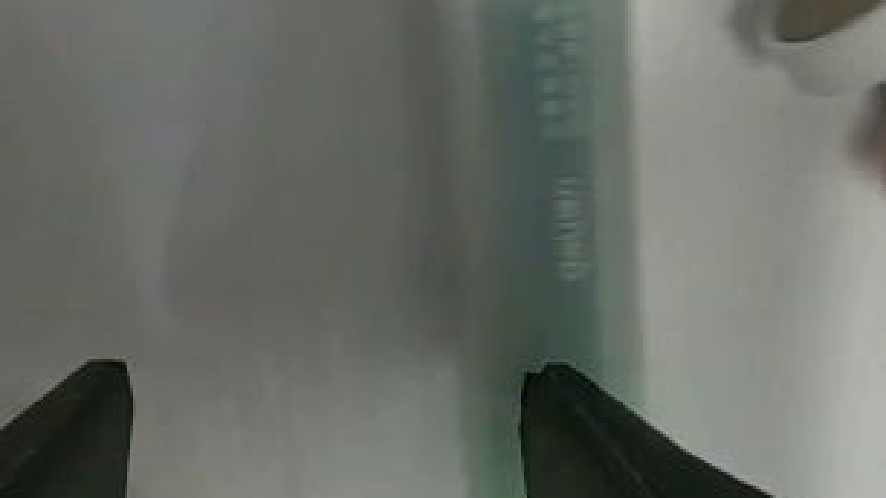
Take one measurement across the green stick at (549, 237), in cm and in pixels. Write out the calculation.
Actual span ≈ 2.4 cm
Endpoints: (464, 243), (631, 233)
Span in pixels = √((631 − 464)² + (243 − 233)²) = 167 px
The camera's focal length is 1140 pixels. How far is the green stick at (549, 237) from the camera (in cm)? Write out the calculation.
Depth = focal length × actual span / span in pixels = 1140 × 2.4 / 167 = 16.4 cm
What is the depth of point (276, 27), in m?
0.152
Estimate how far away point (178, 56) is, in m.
0.154
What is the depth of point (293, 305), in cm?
16.6
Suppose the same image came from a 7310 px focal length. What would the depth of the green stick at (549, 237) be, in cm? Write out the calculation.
Depth = focal length × actual span / span in pixels = 7310 × 2.4 / 167 = 105.1 cm
